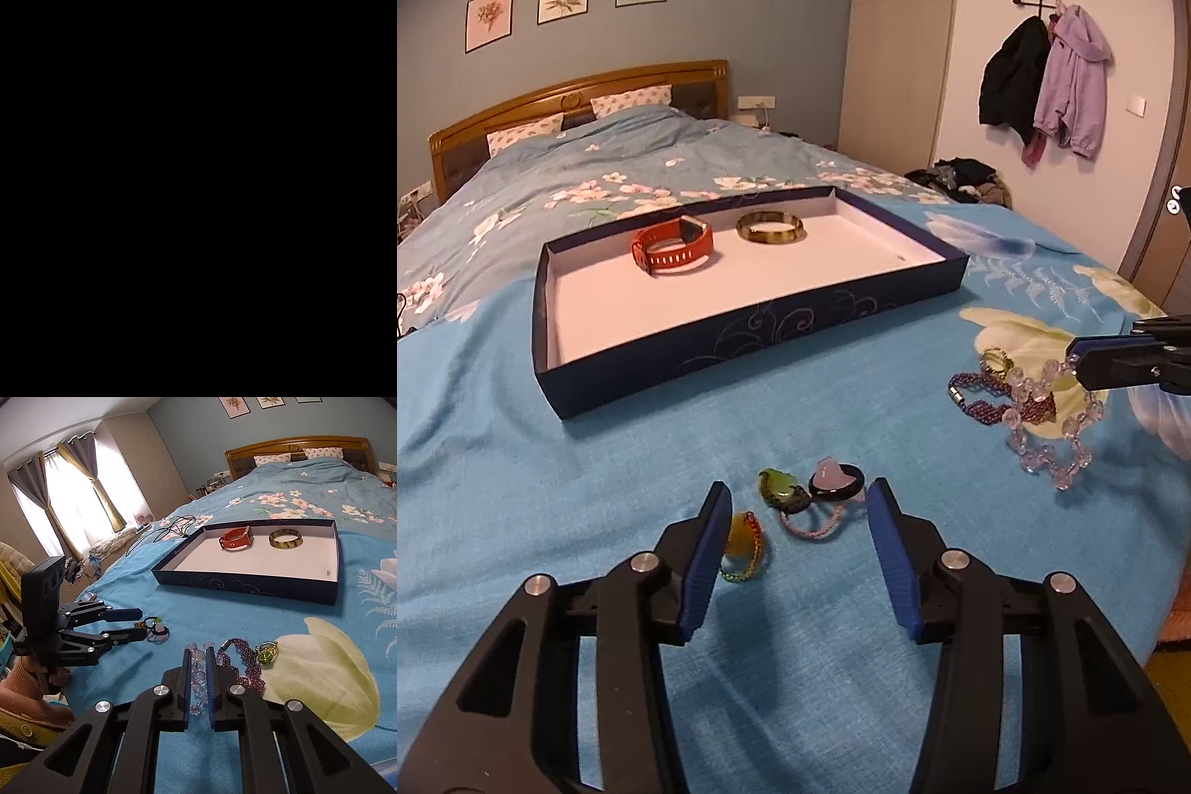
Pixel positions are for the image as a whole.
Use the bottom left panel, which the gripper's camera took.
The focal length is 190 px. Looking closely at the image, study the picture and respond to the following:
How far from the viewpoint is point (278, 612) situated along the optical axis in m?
0.195

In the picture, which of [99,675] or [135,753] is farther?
[99,675]

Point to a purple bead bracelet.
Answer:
(245, 663)

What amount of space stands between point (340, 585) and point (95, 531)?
275.7cm

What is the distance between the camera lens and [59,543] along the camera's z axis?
6.020 feet

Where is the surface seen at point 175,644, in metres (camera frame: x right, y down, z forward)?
(-0.027, 0.058, 0.217)

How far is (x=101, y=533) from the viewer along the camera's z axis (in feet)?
7.598

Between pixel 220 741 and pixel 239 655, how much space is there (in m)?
0.085

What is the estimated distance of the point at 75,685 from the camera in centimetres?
21.6

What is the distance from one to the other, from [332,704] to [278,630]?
9.5 centimetres

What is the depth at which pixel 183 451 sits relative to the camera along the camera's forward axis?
2250 mm

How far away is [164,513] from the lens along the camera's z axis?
2.600 meters

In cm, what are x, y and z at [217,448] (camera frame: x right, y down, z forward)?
(26.5, -202.1, 196.8)

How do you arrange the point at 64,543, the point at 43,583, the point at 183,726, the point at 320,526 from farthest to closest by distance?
the point at 64,543, the point at 320,526, the point at 43,583, the point at 183,726

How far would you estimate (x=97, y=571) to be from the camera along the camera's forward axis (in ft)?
6.544

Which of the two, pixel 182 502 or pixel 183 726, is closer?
pixel 183 726

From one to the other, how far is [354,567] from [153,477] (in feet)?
9.377

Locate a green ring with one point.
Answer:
(268,654)

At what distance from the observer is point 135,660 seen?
0.220 meters
